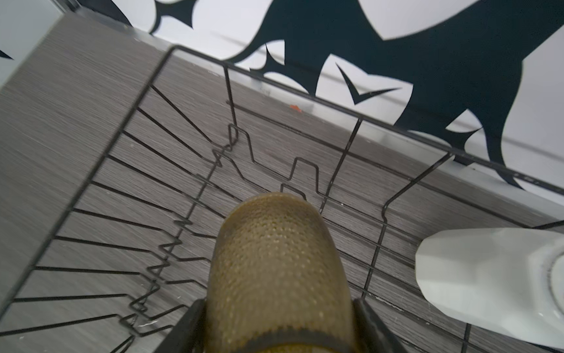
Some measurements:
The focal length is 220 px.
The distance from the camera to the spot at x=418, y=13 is 0.21 metres.
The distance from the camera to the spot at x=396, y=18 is 0.22 metres.
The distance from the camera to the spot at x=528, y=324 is 0.14 metres.
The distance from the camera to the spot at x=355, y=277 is 0.26 metres.
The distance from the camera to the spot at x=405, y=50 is 0.24 metres.
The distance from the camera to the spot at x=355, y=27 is 0.24 metres.
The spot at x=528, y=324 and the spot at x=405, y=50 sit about 0.24 metres from each other.
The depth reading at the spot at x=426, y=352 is 0.24 metres.
